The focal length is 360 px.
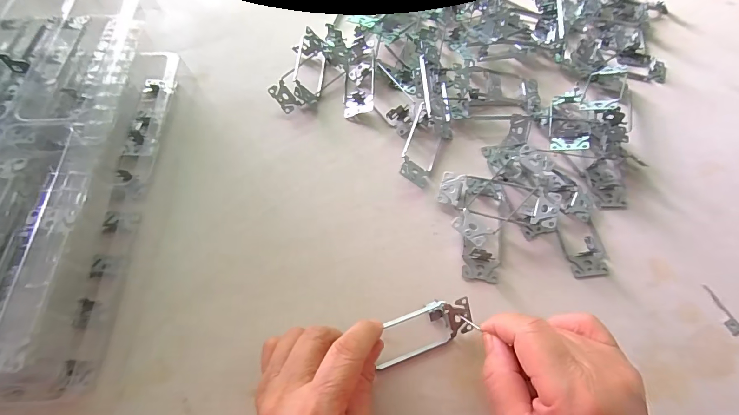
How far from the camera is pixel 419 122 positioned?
0.39 meters

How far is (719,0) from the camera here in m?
0.50

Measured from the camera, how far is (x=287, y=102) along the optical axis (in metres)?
0.39

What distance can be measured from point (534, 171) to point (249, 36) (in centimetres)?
37.4

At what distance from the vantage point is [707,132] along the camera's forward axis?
39.1 cm

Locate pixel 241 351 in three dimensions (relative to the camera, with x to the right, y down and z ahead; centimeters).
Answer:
(-10.2, 11.5, 28.5)

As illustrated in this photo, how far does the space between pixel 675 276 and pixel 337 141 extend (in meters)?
0.34

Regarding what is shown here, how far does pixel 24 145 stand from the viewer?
271 millimetres

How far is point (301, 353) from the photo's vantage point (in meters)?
0.24

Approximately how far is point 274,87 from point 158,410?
309 mm

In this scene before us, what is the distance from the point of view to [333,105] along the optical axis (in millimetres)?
399

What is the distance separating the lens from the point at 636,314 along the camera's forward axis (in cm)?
30.7

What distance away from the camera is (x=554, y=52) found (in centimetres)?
42.7

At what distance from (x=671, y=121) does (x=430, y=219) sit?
1.004 feet

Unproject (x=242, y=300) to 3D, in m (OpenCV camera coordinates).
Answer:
(-0.108, 0.080, 0.305)

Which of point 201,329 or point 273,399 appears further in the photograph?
point 201,329

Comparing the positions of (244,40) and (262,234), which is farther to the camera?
(244,40)

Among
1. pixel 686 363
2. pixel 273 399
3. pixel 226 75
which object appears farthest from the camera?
pixel 226 75

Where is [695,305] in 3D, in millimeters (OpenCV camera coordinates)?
(285, 85, 312)

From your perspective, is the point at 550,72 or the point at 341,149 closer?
the point at 341,149

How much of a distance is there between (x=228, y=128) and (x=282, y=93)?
6.9 cm

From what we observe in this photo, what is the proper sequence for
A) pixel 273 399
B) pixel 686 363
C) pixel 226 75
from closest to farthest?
pixel 273 399 → pixel 686 363 → pixel 226 75

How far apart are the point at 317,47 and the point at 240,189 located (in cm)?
19.8
